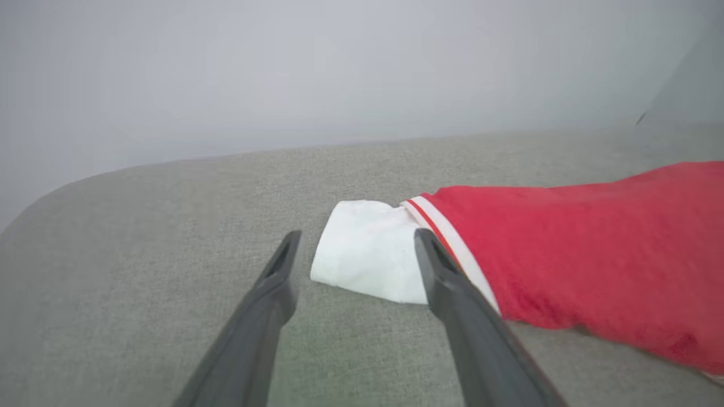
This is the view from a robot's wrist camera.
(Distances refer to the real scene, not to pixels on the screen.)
How far apart, point to point, are the spot at <336, 25> and the spot at <463, 105>? Just about 24.2 centimetres.
How far apart, point to point, are the spot at <143, 91> and the spot at <51, 235>? Just about 22.2 centimetres.
How far apart, point to point, are the spot at <505, 183> and the spot at <125, 220>? Just about 37.7 centimetres.
What depth would a depth sensor at the camera report for the spot at <146, 103>? Maybe 38.8 centimetres.
what depth is the spot at <143, 91> at That's 37.7 centimetres.
